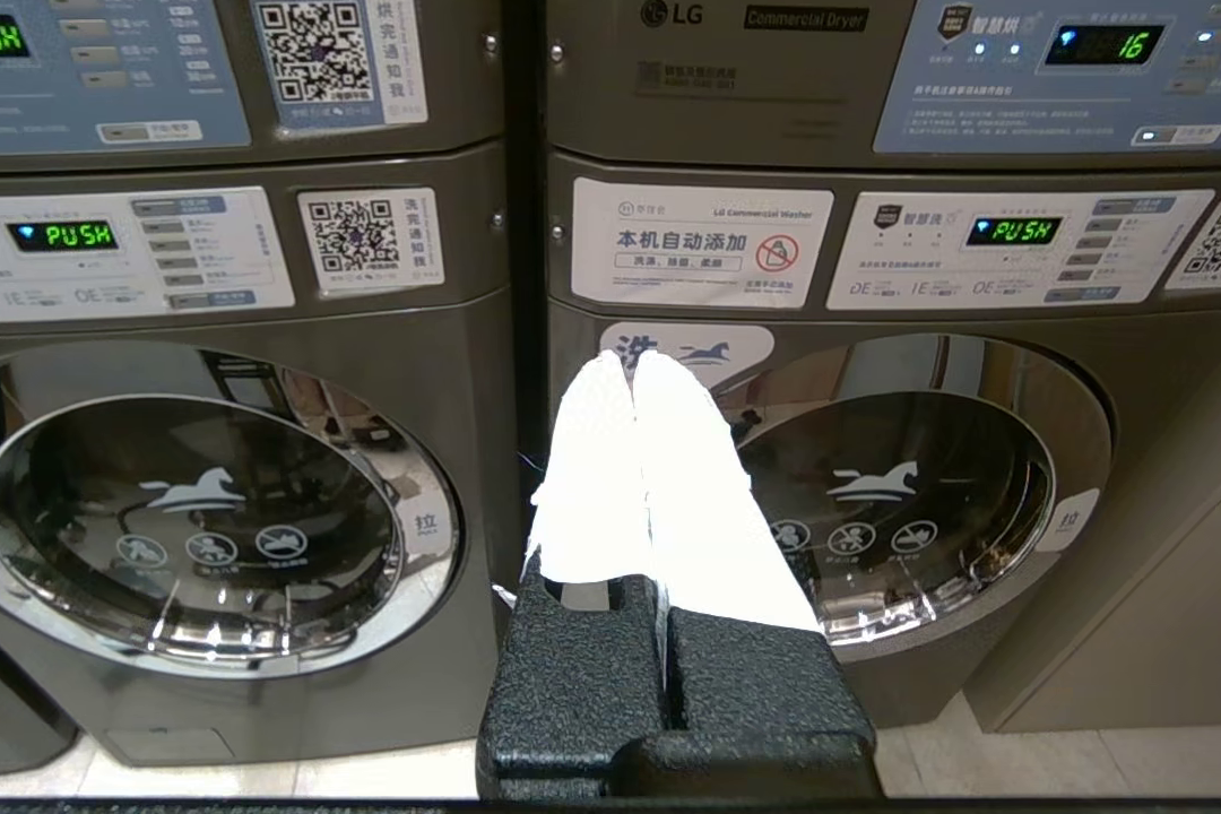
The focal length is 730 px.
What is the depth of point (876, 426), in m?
0.728
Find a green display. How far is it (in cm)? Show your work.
Position in the image: (55, 235)
Edges: (13, 238), (113, 234)
Span in the image = √((113 - 13)² + (238 - 234)²) = 100 px
True span ≈ 7.1 cm
Distance = focal length · true span / span in the image = 730 · 7.1 / 100 = 51.8 cm
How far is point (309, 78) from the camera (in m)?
0.488
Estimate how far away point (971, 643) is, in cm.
104.3
